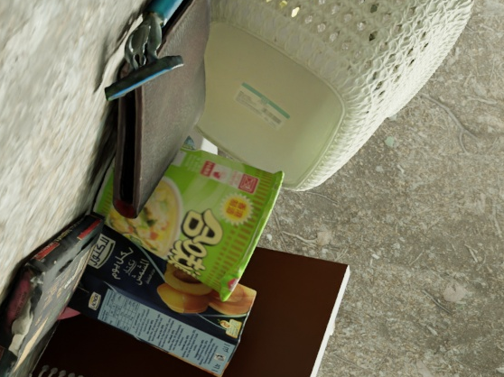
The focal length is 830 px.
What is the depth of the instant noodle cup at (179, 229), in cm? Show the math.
Endpoints: (105, 181), (252, 255)
Real size ~ 11.3 cm
Size in pixels = sqrt((252 - 105)**2 + (255 - 181)**2) = 165 px
Depth = focal length * real size / size in pixels = 830 * 11.3 / 165 = 56.8 cm
